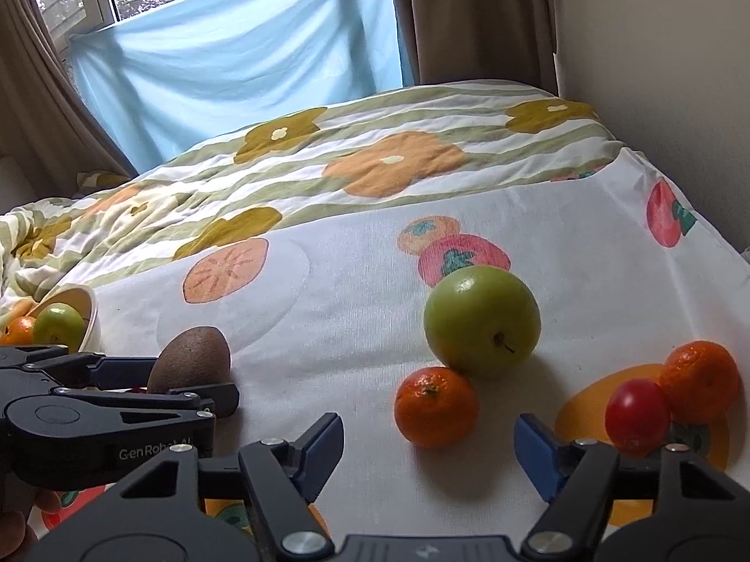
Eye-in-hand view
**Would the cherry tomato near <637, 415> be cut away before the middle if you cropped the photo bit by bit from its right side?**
yes

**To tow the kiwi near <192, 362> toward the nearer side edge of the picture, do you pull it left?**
yes

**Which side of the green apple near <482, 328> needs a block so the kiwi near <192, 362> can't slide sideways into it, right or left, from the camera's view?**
left

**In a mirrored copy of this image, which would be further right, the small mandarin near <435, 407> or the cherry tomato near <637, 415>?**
the small mandarin

